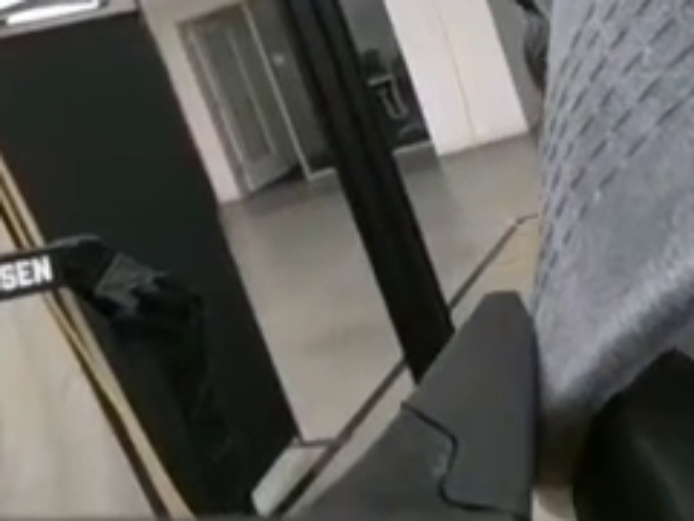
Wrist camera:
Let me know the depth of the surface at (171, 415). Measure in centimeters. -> 297.3 cm
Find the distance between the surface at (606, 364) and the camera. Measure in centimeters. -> 7.9 cm
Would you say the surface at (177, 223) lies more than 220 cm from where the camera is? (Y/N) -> Y
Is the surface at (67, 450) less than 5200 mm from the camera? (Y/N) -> Y
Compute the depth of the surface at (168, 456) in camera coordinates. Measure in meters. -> 2.927 m
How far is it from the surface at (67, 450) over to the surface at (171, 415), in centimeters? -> 43.4 cm
